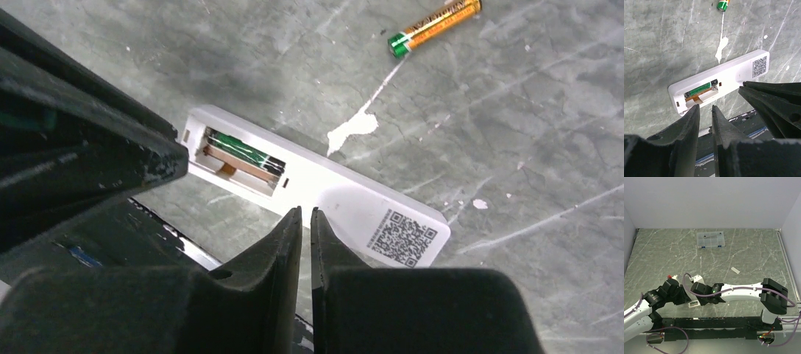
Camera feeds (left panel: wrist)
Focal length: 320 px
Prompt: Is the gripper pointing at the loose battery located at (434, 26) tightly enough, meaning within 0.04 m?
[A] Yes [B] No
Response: [B] No

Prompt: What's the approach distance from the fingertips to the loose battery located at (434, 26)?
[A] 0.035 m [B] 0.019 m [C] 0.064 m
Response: [C] 0.064 m

